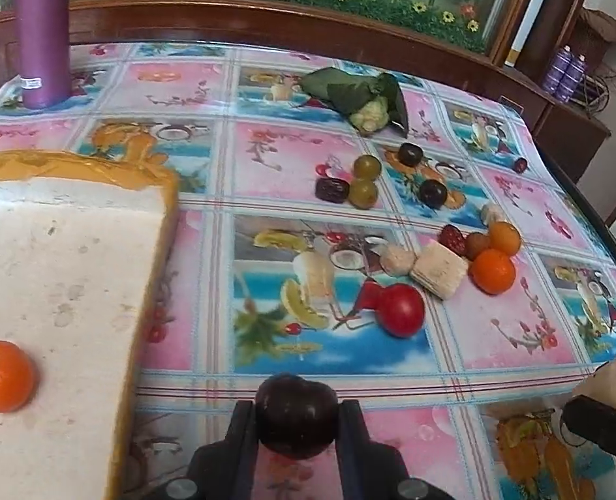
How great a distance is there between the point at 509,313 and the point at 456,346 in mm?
71

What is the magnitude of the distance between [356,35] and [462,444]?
1.26 meters

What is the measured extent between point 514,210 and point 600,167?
1.45 meters

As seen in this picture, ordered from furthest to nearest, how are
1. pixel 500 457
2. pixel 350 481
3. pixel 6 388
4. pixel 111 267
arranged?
pixel 111 267 > pixel 500 457 > pixel 6 388 > pixel 350 481

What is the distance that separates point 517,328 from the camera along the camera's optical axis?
0.27 metres

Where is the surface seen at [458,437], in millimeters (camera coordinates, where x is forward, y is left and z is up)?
(197, -86, -102)

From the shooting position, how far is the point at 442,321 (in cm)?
25.7

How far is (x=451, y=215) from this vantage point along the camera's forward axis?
0.36m

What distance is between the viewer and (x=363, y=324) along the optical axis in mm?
240

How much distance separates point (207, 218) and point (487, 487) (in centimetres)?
24.7

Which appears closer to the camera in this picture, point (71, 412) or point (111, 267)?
point (71, 412)

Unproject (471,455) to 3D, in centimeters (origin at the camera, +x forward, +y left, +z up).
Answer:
(19.0, -9.3, -11.1)

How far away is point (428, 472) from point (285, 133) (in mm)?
326

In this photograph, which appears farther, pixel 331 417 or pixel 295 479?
pixel 295 479

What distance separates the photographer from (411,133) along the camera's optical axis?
470 mm

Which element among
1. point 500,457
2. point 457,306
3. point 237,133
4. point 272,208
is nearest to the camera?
point 500,457

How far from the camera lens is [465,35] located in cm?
122.5

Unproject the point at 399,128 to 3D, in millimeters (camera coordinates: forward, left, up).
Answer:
(474, -113, 153)

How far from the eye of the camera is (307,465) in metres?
0.17

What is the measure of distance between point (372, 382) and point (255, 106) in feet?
1.09

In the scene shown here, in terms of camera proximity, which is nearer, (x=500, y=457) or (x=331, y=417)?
(x=331, y=417)

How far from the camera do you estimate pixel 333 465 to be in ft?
0.56

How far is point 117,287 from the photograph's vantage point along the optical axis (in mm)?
215
